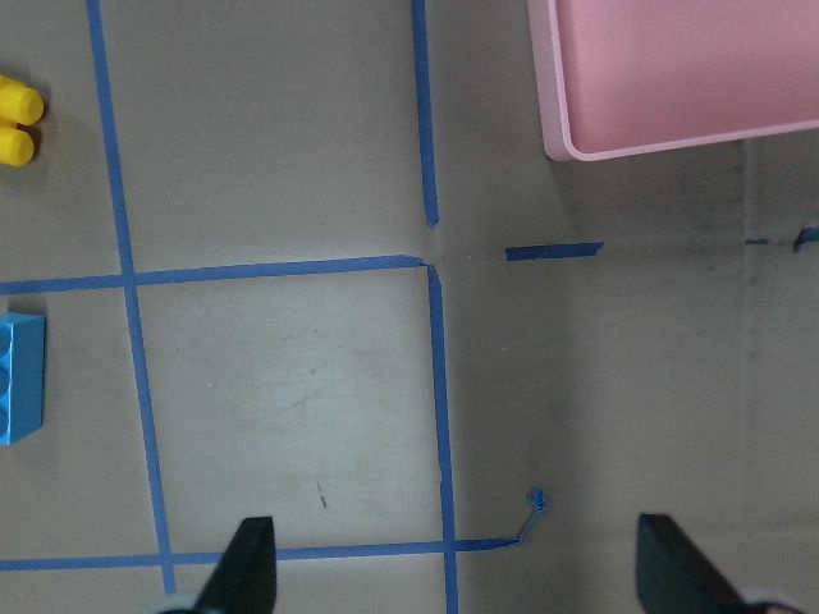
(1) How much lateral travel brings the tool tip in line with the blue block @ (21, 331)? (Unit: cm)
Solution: Best guess: 31.1 centimetres left.
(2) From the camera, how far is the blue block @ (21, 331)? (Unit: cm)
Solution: The camera is 44.7 centimetres from the blue block @ (21, 331).
